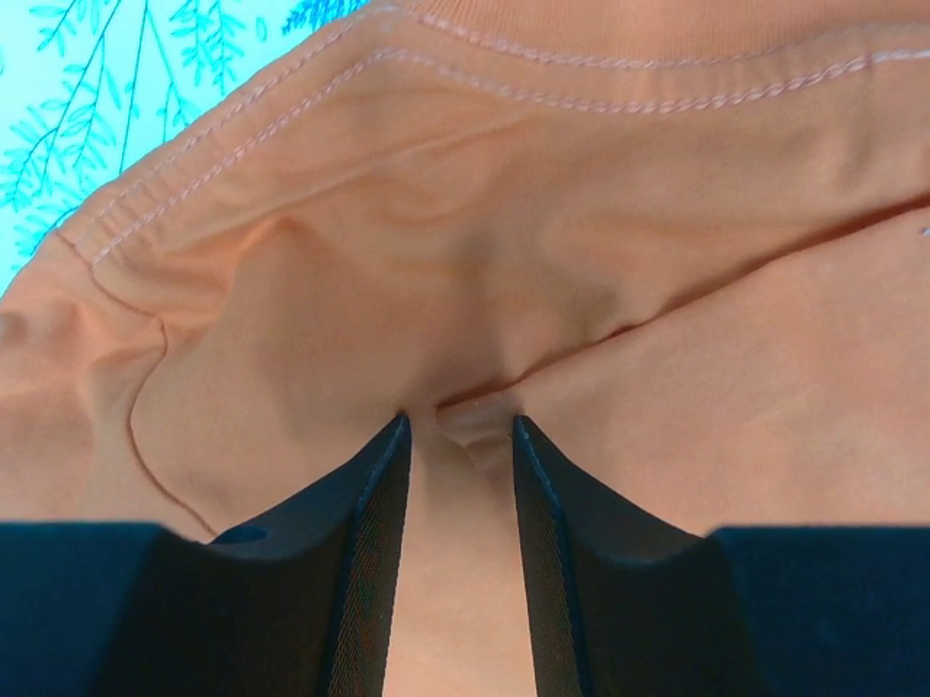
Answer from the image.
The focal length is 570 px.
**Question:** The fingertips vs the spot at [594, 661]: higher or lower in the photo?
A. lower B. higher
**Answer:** B

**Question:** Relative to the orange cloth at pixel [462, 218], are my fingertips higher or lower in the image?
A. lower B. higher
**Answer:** A

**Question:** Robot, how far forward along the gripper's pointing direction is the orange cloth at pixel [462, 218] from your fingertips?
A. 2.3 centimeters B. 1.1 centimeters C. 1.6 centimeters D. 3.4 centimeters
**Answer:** D

